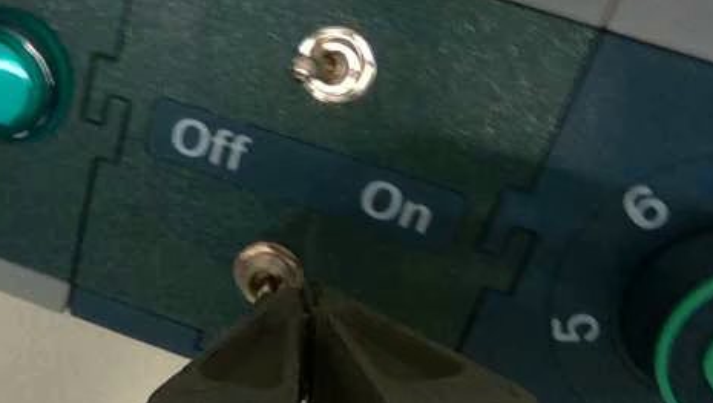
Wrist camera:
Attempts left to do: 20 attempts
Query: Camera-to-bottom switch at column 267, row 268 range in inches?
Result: 6.3 inches
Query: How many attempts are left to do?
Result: 20 attempts
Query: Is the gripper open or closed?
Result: The gripper looks closed, with its two fingertips together.
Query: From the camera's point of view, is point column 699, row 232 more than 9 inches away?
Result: no
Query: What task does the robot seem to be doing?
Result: It seems to be using its fingertips to flip a small metal lever on a control panel.
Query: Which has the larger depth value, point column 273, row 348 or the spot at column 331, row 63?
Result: the spot at column 331, row 63
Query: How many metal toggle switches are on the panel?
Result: Two toggle switches
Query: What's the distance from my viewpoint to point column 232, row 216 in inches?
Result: 6.3 inches
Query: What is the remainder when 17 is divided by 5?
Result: The remainder is 2, because 5 goes into 17 three times to make 15.
